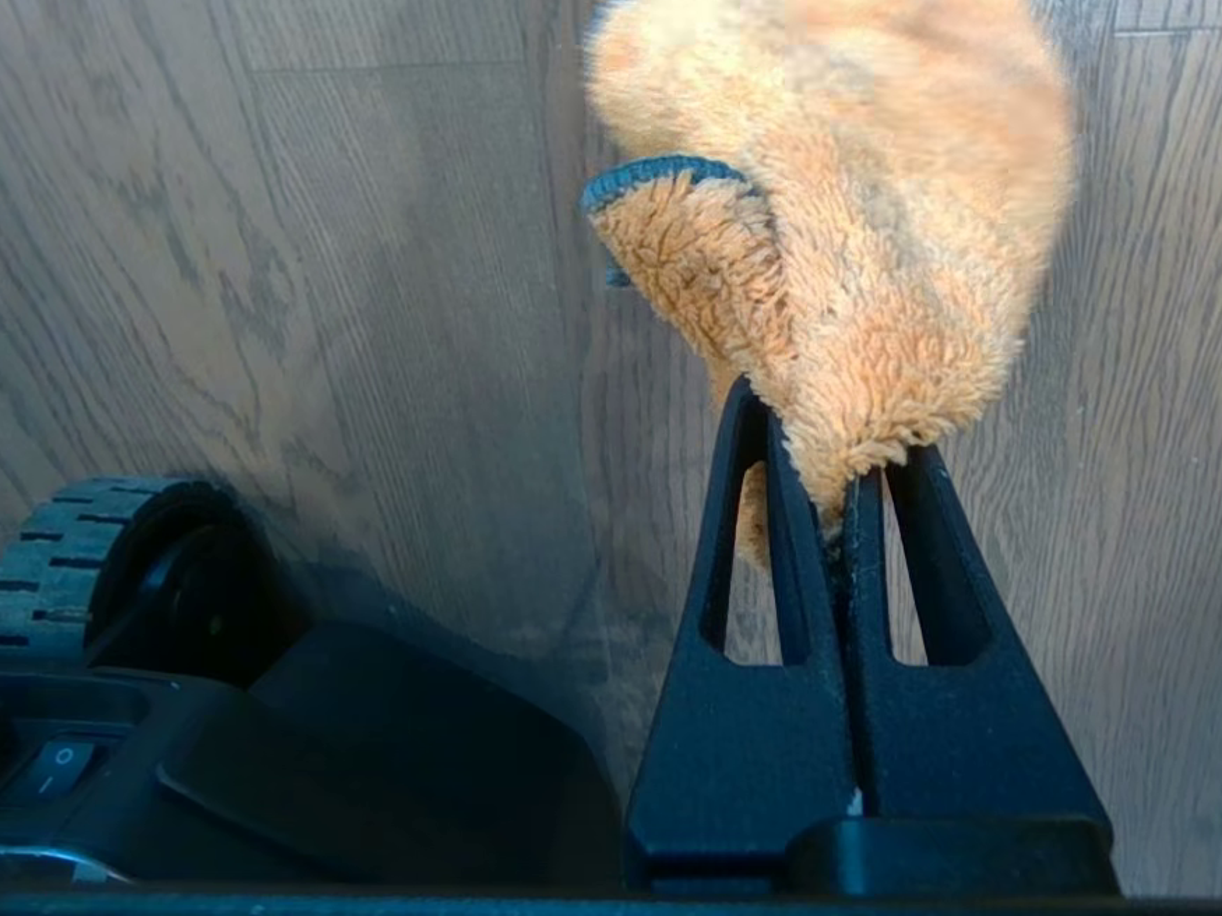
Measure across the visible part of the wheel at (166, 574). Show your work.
Actual span ≈ 13.1 cm
Endpoints: (2, 557), (274, 586)
Span in pixels = √((274 - 2)² + (586 - 557)²) = 274 px
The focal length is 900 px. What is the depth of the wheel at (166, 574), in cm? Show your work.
Distance = focal length · actual span / span in pixels = 900 · 13.1 / 274 = 43.0 cm
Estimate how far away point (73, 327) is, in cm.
45.7
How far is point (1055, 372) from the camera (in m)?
0.437
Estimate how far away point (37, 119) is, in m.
0.406
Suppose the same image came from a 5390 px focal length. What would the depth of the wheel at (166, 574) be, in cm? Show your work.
Distance = focal length · actual span / span in pixels = 5390 · 13.1 / 274 = 257.7 cm
